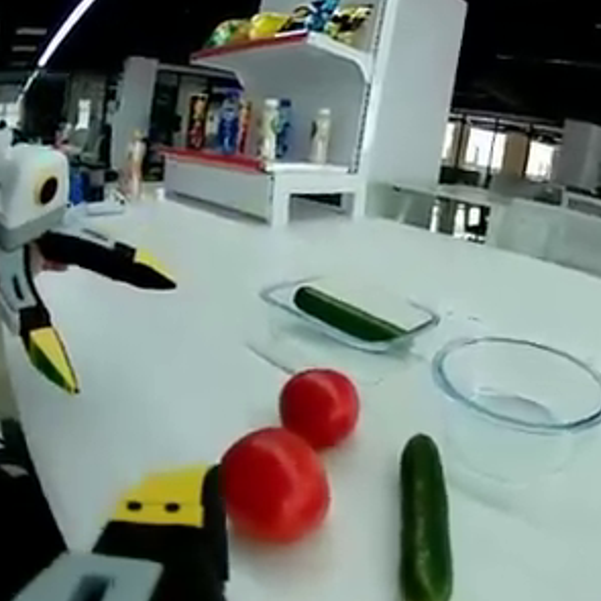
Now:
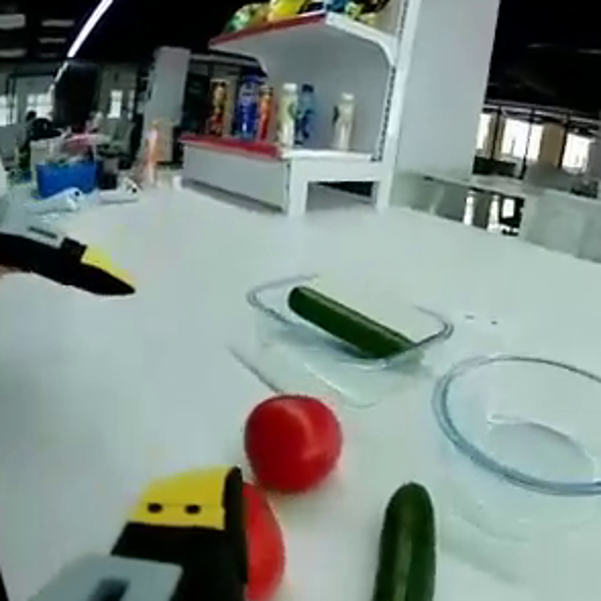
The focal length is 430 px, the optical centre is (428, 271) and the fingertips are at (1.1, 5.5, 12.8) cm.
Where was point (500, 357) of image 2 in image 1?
[483, 338]
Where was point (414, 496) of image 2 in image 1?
[423, 444]
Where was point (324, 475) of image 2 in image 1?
[347, 433]
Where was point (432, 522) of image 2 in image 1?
[440, 464]
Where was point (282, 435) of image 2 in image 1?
[313, 400]
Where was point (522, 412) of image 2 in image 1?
[504, 386]
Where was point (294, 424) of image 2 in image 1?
[323, 392]
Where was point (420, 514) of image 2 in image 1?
[430, 457]
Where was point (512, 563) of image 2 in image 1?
[506, 498]
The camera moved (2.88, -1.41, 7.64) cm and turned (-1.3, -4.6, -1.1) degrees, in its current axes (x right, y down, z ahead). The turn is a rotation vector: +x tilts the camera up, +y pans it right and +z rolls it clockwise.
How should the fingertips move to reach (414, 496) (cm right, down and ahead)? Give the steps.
In image 1: (423, 444)
Lens distortion: too large to triangulate
Estimated depth ≈ 24.2 cm
Right of the camera ≈ -0.8 cm
Down from the camera ≈ 14.0 cm
Offset = (right, down, depth) - fingertips = (-0.8, 14.0, 24.2) - (1.1, 5.5, 12.8) = (-1.9, 8.5, 11.4) cm
Between the fingers? no
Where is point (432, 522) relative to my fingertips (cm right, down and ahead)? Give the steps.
In image 1: (440, 464)
Lens distortion: too large to triangulate
Estimated depth ≈ 22.8 cm
Right of the camera ≈ 0.3 cm
Down from the camera ≈ 15.2 cm
Offset = (right, down, depth) - fingertips = (0.3, 15.2, 22.8) - (1.1, 5.5, 12.8) = (-0.8, 9.7, 10.0) cm
Between the fingers? no
